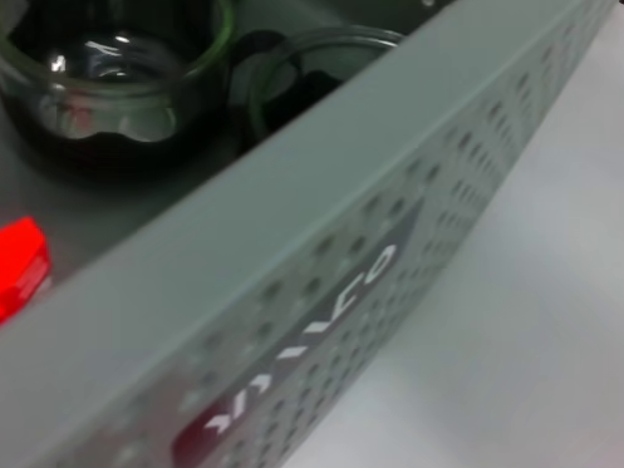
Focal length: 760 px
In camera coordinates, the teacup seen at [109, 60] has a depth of 269 mm.
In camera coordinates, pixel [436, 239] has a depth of 170 mm.
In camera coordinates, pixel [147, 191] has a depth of 256 mm.
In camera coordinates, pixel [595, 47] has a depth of 345 mm.
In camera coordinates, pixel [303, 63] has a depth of 248 mm.
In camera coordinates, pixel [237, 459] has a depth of 139 mm.
